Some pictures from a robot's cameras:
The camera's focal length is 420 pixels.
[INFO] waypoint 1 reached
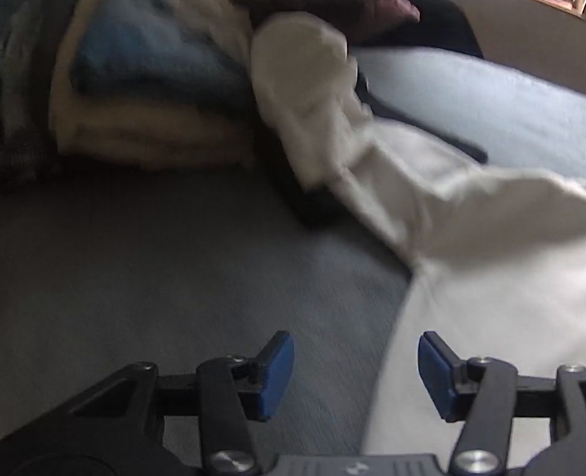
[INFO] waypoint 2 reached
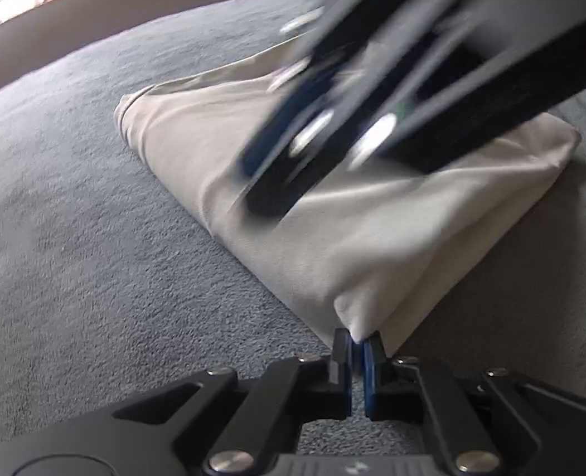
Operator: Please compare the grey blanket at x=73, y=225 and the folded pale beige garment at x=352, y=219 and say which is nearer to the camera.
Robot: The folded pale beige garment.
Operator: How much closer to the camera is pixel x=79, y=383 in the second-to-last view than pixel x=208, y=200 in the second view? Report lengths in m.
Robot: 0.042m.
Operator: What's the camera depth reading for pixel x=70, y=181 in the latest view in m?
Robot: Approx. 0.318m.
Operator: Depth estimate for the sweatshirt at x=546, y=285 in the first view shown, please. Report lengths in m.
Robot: Approx. 0.259m.
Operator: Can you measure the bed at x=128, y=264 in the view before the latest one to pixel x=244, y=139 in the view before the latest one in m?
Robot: Approx. 0.144m.
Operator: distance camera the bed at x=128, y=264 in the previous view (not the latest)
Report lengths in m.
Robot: Approx. 0.262m.
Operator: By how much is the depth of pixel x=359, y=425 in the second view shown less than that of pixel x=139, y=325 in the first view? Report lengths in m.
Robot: 0.071m.
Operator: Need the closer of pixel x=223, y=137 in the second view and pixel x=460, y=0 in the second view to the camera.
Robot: Pixel x=460, y=0 in the second view.
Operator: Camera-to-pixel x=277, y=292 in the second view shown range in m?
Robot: Approx. 0.199m.
